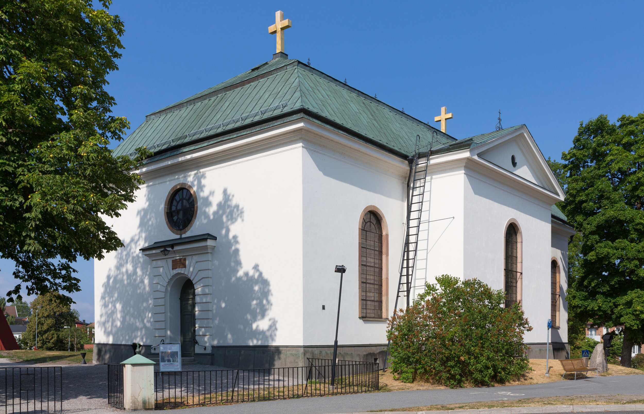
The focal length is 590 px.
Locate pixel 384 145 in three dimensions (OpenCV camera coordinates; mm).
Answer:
(2210, -2188, 20984)

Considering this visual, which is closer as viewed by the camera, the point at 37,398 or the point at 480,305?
the point at 37,398

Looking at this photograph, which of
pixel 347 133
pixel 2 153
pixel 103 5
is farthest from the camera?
pixel 347 133

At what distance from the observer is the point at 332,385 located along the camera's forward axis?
50.4ft

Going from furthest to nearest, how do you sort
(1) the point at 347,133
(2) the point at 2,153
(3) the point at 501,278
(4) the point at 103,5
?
(3) the point at 501,278
(1) the point at 347,133
(4) the point at 103,5
(2) the point at 2,153

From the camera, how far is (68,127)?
1461 cm

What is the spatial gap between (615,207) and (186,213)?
20.2 m

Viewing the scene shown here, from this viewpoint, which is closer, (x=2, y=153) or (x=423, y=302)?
(x=2, y=153)

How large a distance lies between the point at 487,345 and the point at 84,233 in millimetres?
11391

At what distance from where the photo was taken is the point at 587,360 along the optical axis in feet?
77.9

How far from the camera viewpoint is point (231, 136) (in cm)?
1931

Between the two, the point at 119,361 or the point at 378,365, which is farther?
the point at 119,361

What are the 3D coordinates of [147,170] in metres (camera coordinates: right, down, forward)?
(-6.34, -1.34, 21.59)

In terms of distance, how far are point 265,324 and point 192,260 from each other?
12.8 feet

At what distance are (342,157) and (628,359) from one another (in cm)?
1992

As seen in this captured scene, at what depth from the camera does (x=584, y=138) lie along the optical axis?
30.9 meters

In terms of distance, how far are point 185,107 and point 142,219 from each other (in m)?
5.02

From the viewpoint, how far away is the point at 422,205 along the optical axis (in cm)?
2170

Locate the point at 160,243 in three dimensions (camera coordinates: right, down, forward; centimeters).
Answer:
(-574, 131, 2109)

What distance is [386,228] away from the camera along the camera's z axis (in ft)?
69.4

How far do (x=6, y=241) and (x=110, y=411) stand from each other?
4.60 m

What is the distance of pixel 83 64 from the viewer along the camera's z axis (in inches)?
594

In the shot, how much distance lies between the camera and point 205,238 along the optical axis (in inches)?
766
